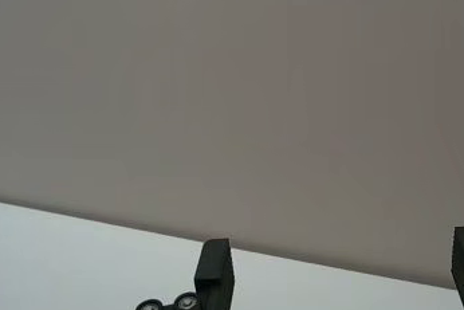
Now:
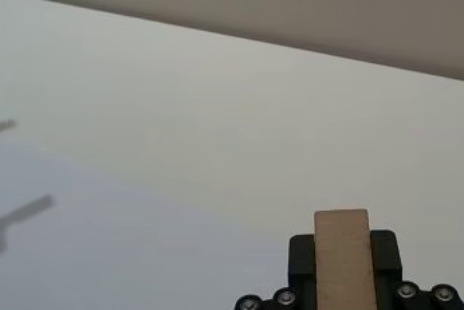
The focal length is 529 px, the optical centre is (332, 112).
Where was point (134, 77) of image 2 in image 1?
[116, 282]
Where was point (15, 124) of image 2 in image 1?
out of view
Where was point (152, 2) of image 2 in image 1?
[125, 210]
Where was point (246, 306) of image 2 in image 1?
on the gripper
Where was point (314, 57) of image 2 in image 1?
[264, 256]
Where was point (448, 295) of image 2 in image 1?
on the gripper
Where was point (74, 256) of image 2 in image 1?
out of view
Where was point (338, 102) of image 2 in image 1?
[286, 296]
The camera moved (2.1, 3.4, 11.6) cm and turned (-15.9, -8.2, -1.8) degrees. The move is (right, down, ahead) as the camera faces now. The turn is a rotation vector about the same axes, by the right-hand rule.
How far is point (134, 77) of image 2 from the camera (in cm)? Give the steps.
In image 1: (116, 282)
Lens distortion: small
With the camera's turn undone = (116, 282) rotated by (15.9, 8.2, 1.8) degrees = (205, 120)
Parallax in x = 205 - 134 = 71 px
Pixels from centre = 205 - 332 = -127 px
Depth = (focal length × move right - pixels from centre × move ahead) / parallax = (529 × 2.1 - (-127) × 11.6) / 71 = (1110.9 - (-1473.2)) / 71 = 2584.1 / 71 = 36.4 cm
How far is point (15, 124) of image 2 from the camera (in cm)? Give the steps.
In image 1: out of view, so can't triangulate
Depth ≈ 33.2 cm
